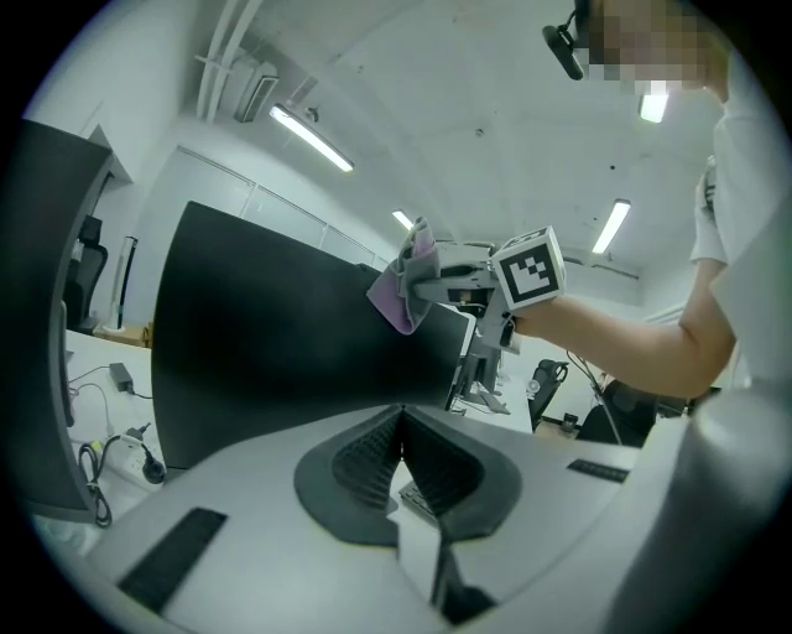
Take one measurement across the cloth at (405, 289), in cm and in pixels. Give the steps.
Real span ≈ 12.9 cm
Edge pixels: (386, 318), (436, 246)
Span in the image = sqrt((436 - 386)^2 + (318 - 246)^2) = 88 px
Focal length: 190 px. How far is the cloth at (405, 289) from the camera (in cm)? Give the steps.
Distance = focal length * real span / span in the image = 190 * 12.9 / 88 = 27.9 cm
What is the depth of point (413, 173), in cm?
272.0
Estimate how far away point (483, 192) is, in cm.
270.7
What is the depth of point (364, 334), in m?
0.268
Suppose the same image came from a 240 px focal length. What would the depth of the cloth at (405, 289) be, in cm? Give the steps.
Distance = focal length * real span / span in the image = 240 * 12.9 / 88 = 35.2 cm
